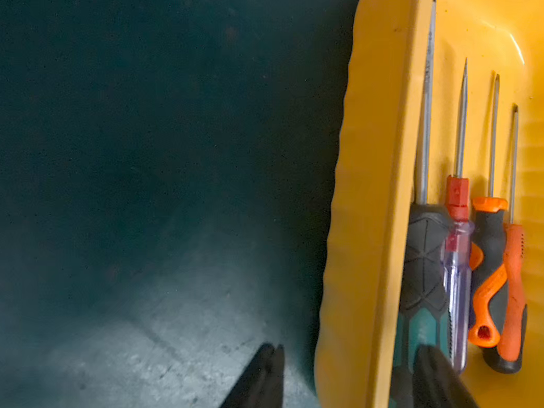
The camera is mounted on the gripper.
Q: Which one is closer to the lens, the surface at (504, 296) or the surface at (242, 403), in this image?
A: the surface at (242, 403)
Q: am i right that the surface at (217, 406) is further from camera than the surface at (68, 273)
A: yep
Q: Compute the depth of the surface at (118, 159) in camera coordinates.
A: 136 mm
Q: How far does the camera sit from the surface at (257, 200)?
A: 153 mm
